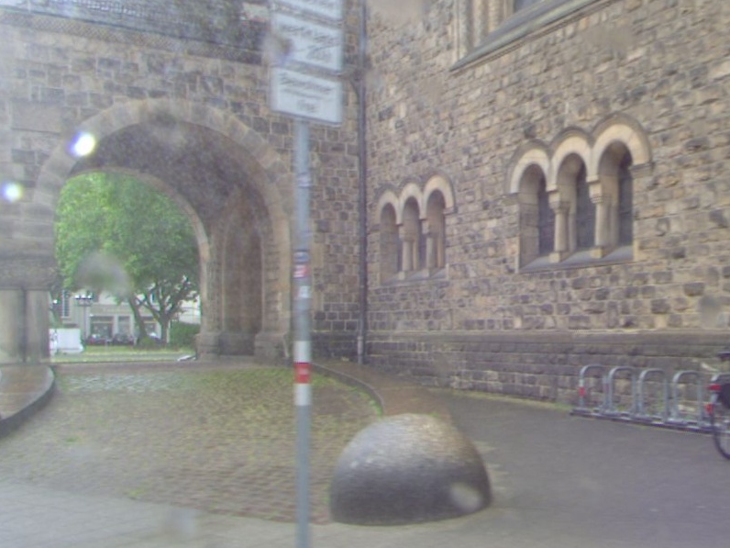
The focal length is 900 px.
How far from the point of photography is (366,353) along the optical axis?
64.8 feet

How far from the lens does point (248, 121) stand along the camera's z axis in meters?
19.4

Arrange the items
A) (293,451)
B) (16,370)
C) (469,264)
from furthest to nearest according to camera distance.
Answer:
1. (16,370)
2. (469,264)
3. (293,451)

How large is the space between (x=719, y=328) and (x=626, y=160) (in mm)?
3308

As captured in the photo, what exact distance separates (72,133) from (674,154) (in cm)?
1144

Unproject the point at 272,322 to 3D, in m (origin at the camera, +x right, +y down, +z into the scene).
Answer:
(-1.95, 1.04, 20.57)

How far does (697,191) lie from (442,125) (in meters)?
7.05

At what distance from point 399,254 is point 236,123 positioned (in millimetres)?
4195

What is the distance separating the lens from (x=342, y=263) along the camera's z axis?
20.1 m

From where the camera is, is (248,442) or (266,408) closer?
(248,442)

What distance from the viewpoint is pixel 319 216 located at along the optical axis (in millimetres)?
19921

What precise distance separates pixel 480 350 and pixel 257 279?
958 cm

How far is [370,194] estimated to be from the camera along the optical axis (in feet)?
66.1

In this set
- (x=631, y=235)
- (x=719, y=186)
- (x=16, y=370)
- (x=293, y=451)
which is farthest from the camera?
(x=16, y=370)

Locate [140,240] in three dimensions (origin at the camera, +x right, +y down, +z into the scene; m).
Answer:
(-15.80, -2.20, 69.59)

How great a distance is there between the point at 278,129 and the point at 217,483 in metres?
12.0

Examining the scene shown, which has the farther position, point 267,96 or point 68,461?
point 68,461

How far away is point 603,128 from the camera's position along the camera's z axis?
1285cm

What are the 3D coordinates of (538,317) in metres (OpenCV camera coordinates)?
(2.79, 0.67, 14.25)

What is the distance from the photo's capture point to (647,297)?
39.0 ft

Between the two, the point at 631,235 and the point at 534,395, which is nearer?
the point at 631,235

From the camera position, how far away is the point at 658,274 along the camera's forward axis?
38.2 ft

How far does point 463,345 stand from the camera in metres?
16.1
